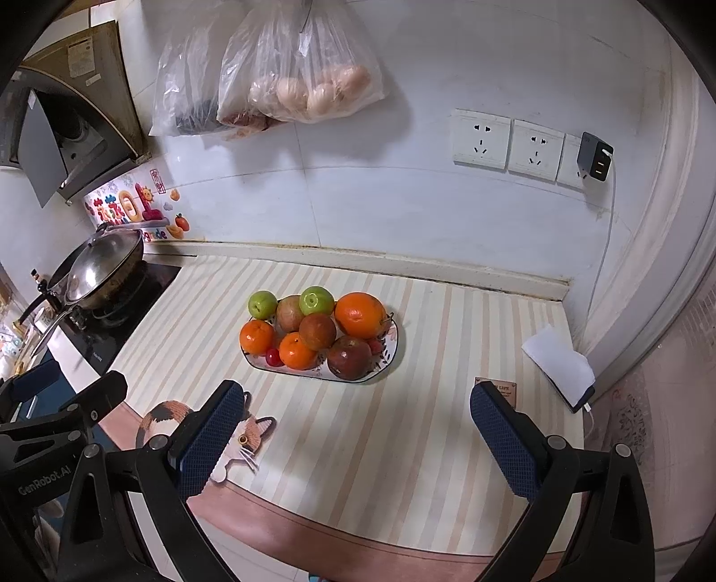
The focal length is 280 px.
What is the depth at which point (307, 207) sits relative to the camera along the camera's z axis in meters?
0.532

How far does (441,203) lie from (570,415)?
429 mm

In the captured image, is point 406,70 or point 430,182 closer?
point 406,70

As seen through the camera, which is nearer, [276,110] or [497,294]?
[276,110]

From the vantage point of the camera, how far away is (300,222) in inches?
22.37

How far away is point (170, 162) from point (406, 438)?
0.783m

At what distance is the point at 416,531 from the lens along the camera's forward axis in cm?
26.0

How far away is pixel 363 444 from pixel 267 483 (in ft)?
0.504

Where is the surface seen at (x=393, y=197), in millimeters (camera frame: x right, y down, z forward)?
(66, -190, 465)

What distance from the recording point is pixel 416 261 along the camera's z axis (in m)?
0.545

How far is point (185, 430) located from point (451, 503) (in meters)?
0.353

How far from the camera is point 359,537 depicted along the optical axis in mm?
263

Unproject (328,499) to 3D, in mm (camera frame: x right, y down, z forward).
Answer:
(-37, 261, 303)

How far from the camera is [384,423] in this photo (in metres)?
0.375

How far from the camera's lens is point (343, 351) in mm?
391

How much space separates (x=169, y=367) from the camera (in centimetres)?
47.1

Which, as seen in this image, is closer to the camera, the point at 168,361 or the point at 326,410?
the point at 326,410

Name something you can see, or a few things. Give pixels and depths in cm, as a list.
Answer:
- dark red apple (348, 357): 38.7 cm
- oval patterned plate (393, 348): 43.3 cm
